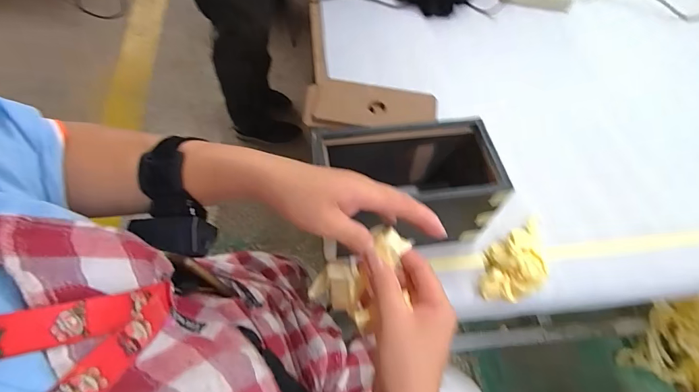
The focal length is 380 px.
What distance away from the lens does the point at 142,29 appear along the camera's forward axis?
6.198 feet

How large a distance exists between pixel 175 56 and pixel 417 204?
1.988 metres

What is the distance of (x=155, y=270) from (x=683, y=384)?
1376 millimetres

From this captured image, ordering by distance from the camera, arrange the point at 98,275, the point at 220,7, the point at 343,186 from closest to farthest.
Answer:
the point at 98,275, the point at 343,186, the point at 220,7

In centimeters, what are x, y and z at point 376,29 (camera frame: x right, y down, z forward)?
(6.0, -37.5, 85.1)

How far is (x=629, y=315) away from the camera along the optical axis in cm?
109.0

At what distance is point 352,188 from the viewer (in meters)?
0.290

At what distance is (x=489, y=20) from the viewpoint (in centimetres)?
80.3

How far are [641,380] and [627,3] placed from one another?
97.6 cm

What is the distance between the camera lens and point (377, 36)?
85.8 centimetres

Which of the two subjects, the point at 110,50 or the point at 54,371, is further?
the point at 110,50

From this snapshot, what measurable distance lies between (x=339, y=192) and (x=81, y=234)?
168 millimetres

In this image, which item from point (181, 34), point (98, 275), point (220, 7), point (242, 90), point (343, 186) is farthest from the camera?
point (181, 34)

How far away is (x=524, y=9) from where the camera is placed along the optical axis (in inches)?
31.61

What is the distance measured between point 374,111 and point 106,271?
465 millimetres

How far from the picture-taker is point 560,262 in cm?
52.5

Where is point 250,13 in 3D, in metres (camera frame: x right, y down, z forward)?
(-0.275, -0.508, 1.055)

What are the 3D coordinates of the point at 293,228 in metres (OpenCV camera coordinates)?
(-0.190, 0.111, 1.279)

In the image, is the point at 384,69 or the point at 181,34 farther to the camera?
the point at 181,34

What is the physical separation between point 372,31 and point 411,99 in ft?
1.047

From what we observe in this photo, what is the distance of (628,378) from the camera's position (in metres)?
1.062

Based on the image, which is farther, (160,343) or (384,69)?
(384,69)

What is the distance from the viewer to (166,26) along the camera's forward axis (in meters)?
1.875
